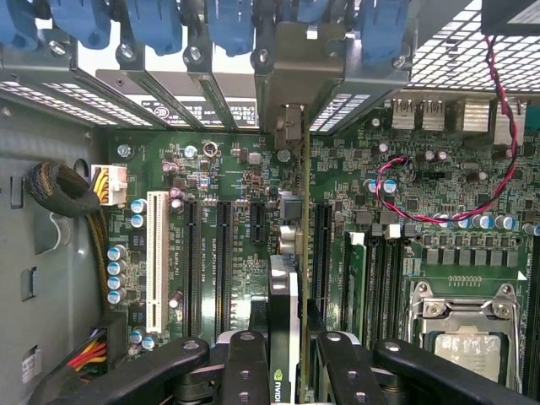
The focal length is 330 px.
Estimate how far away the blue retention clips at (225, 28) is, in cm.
8.8
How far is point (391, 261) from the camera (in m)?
0.213
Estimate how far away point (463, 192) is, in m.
0.213
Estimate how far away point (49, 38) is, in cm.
9.7
